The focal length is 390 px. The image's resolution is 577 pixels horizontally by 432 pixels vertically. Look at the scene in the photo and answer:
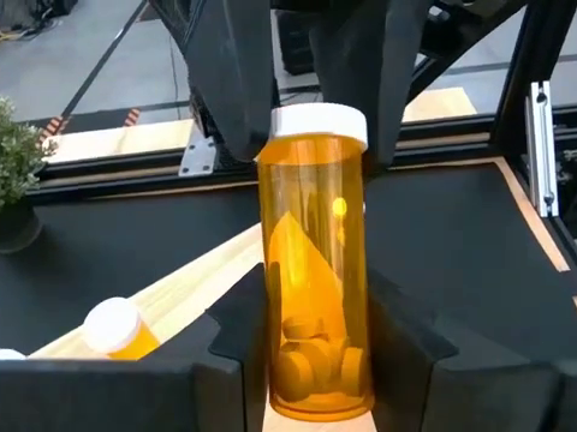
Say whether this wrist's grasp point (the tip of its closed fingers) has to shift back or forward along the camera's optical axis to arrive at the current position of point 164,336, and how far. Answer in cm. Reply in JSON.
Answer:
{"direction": "forward", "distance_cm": 12.7}

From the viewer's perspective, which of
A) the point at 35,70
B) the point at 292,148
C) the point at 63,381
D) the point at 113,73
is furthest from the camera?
the point at 35,70

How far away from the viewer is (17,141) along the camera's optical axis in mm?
444

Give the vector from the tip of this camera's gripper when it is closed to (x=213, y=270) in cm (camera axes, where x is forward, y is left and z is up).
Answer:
(15.8, 5.8, -1.8)

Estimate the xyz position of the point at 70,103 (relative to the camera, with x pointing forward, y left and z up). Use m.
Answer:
(2.561, 1.474, 0.758)

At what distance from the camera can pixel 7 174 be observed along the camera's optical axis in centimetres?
42.6

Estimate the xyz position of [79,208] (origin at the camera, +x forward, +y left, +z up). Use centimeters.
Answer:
(55.5, 30.5, 1.1)

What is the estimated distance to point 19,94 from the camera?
278.7 cm

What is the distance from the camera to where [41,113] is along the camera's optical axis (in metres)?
2.535

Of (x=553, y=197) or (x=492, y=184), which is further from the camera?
(x=492, y=184)

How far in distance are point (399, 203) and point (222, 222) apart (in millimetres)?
222

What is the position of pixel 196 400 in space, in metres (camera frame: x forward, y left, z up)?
(0.040, 0.010, -0.020)

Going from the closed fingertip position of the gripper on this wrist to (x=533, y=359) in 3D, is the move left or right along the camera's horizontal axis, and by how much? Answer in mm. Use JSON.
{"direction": "right", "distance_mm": 203}

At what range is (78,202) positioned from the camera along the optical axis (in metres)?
0.564

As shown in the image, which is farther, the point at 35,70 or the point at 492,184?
the point at 35,70

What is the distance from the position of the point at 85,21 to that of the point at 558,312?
4438 mm

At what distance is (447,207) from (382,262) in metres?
0.113

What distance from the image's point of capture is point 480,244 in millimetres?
425

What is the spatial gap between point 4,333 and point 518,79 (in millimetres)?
648

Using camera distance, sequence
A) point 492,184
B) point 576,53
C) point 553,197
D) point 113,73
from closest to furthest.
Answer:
point 553,197 → point 492,184 → point 576,53 → point 113,73

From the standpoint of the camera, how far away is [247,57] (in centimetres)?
7.3

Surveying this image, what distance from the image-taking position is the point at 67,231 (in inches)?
20.70

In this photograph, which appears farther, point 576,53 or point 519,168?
point 576,53

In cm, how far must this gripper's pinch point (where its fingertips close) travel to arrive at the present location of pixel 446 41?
12.6

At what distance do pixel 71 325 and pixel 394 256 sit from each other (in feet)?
1.200

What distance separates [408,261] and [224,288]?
23.8cm

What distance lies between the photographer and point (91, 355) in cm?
23.4
